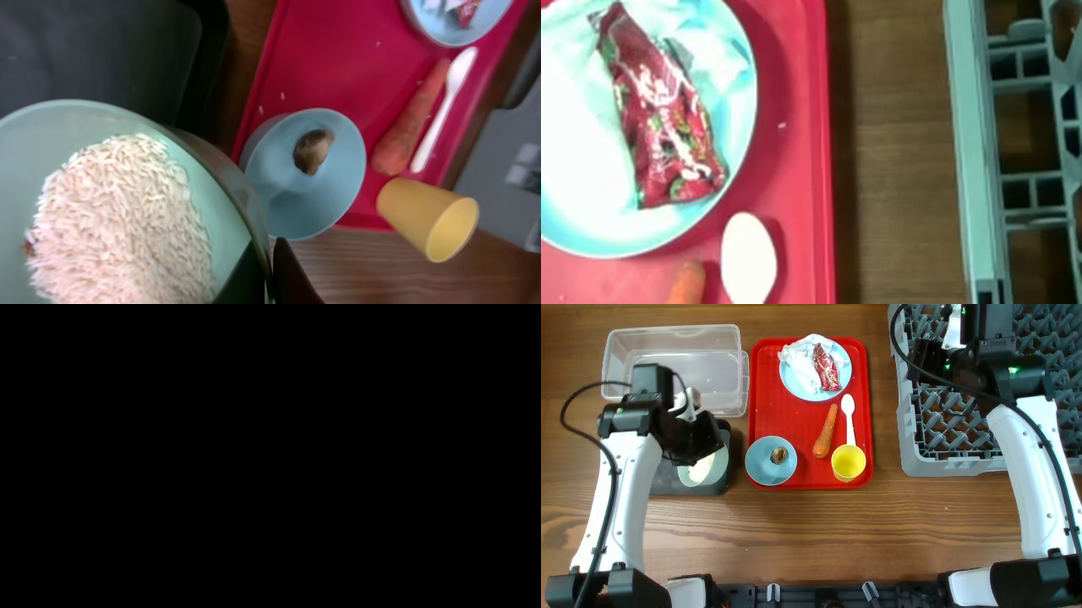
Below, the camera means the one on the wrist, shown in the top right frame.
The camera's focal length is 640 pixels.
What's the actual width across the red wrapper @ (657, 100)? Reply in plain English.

My estimate is 0.05 meters.

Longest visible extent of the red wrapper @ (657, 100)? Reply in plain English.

It comes to about 0.11 meters.

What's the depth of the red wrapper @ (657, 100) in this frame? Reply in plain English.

Roughly 0.39 meters.

